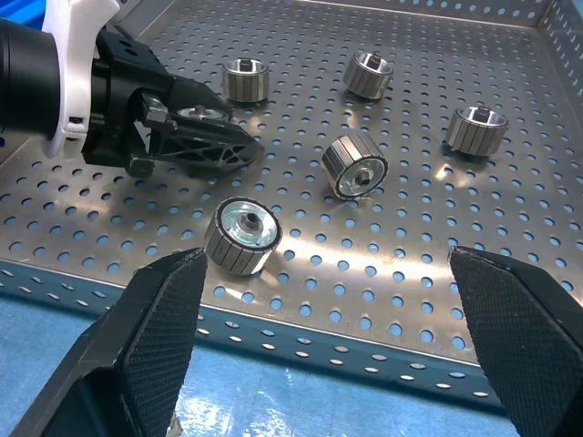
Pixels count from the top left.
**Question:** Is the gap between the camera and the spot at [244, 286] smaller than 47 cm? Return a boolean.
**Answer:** True

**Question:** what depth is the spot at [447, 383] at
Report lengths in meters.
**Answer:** 0.175 m

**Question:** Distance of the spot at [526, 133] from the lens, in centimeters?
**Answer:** 29.6 cm

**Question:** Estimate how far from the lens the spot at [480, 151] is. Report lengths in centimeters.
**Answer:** 26.3 cm

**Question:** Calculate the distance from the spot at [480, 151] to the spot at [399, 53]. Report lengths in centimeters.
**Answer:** 16.0 cm

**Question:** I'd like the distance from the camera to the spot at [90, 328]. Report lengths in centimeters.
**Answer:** 6.6 cm

